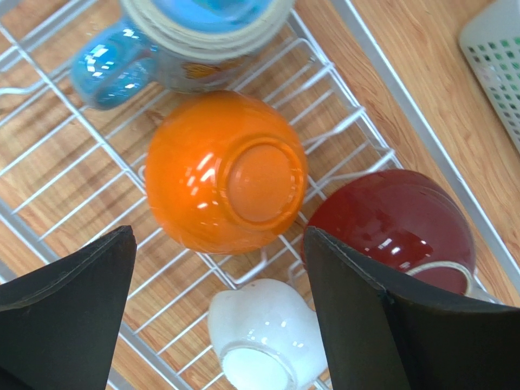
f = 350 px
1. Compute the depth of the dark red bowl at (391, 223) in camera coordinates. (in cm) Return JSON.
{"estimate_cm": 21.5}
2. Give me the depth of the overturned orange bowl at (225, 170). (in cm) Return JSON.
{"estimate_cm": 19.1}
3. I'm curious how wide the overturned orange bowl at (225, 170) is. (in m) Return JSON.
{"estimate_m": 0.103}
